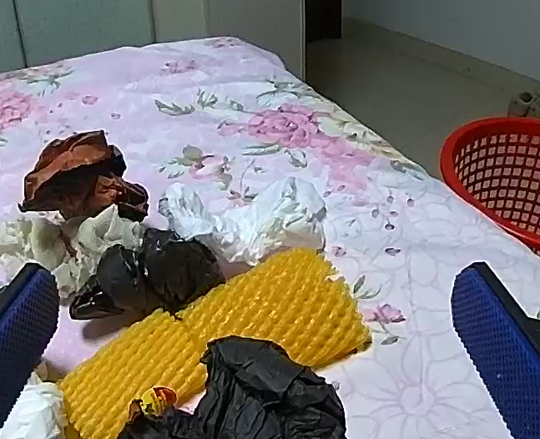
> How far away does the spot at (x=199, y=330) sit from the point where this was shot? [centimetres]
23.5 centimetres.
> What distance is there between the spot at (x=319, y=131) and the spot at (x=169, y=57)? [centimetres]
25.7 centimetres.
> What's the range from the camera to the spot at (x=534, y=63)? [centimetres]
191.8 centimetres.
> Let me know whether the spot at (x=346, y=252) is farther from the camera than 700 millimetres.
No.
